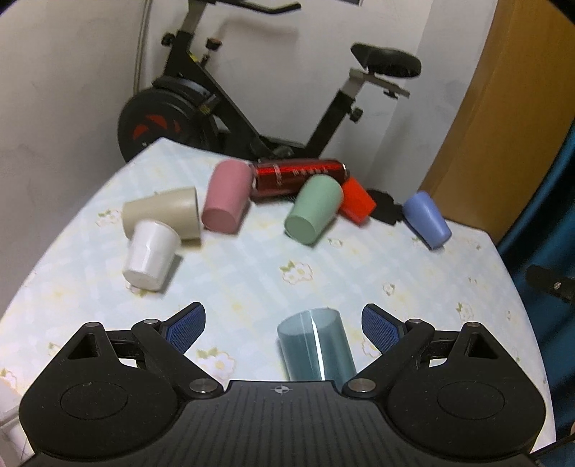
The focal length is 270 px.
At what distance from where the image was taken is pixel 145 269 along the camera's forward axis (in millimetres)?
265

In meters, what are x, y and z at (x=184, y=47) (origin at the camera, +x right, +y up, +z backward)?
(-0.340, 0.644, -0.666)

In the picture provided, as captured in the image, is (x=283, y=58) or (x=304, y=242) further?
(x=283, y=58)

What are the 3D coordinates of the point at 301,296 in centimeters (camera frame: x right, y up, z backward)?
(1.9, -7.0, -34.5)

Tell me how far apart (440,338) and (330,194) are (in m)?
0.352

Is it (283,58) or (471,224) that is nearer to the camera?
(471,224)

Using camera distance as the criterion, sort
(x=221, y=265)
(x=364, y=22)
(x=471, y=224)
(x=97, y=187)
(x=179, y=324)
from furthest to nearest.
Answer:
1. (x=97, y=187)
2. (x=364, y=22)
3. (x=471, y=224)
4. (x=221, y=265)
5. (x=179, y=324)

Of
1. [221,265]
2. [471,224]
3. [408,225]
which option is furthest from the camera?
[471,224]

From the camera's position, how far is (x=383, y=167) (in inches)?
40.21

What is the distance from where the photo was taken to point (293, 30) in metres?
0.816

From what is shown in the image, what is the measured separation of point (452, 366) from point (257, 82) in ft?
3.860

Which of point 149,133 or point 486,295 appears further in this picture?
point 149,133

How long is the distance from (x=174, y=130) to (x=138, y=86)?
1.383ft

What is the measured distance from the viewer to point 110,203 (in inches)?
14.97

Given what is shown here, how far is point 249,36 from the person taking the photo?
84.8 centimetres

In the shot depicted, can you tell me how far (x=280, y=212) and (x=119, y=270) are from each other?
0.272 m

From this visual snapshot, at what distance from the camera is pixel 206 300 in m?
0.308

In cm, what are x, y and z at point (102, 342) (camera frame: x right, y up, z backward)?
(-6.4, -3.5, -7.2)

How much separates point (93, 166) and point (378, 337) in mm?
1200

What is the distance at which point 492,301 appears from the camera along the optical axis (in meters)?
0.413

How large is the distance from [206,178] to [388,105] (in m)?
0.897

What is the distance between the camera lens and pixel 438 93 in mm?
608

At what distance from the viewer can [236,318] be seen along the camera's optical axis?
11.84 inches
